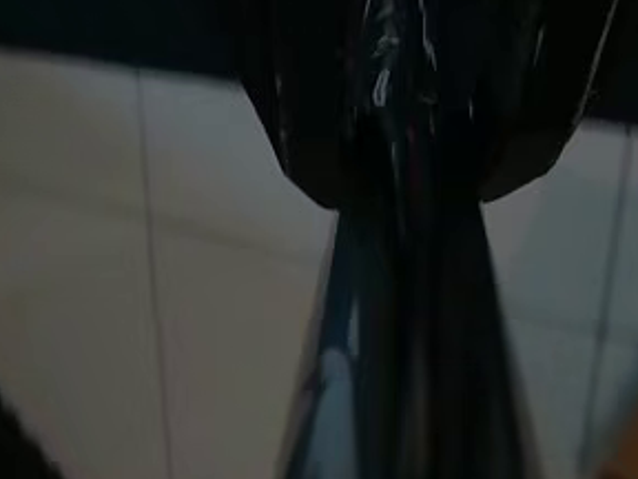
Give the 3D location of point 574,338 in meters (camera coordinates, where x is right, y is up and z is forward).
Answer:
(0.212, -0.082, 0.716)

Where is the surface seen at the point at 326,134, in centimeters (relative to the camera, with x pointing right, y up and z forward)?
(0.1, 1.0, 8.9)

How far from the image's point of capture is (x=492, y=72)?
0.077 m

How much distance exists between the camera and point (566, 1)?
0.226 feet

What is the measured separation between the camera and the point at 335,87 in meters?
0.080

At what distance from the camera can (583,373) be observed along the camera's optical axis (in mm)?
720

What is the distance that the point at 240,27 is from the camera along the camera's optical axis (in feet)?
0.265

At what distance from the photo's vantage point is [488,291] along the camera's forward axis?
80 millimetres

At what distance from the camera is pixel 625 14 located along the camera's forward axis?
2.97 inches

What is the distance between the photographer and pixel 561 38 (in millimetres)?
72

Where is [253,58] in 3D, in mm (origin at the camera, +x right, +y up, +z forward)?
(-6, 17, 85)

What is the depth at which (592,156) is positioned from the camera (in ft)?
2.191
